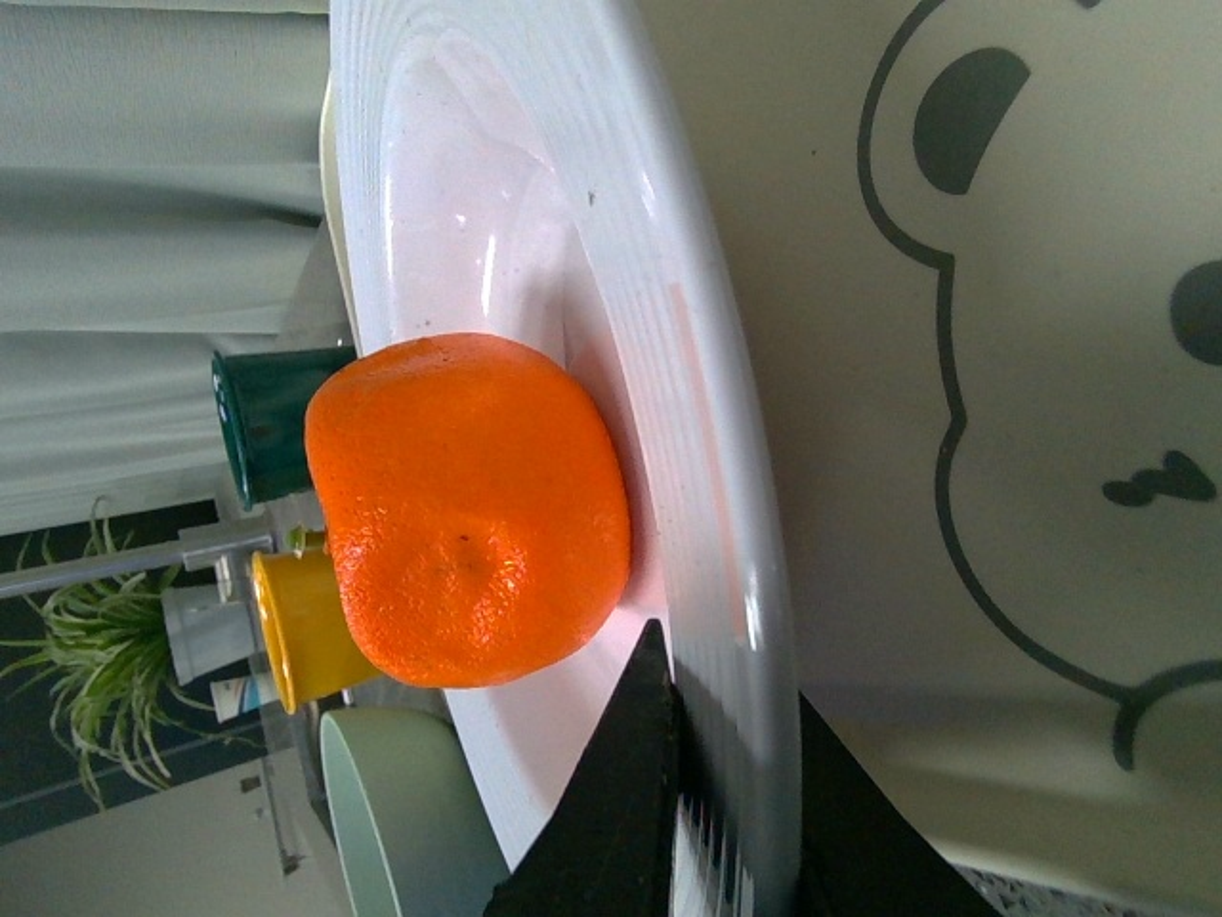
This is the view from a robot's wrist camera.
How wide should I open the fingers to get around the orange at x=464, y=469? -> My estimate is 5.3 centimeters.
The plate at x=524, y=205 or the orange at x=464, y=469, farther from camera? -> The plate, by depth.
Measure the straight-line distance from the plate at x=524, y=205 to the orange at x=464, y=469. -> About 6.3 centimeters, straight-line.
